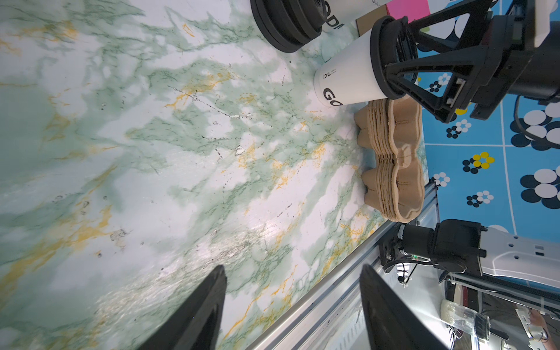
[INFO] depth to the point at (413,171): 37 cm
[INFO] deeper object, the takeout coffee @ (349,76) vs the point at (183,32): The takeout coffee @ (349,76)
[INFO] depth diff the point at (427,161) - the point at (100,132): 53 cm
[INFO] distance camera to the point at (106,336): 15 cm
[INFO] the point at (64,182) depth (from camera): 14 cm
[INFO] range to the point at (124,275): 15 cm
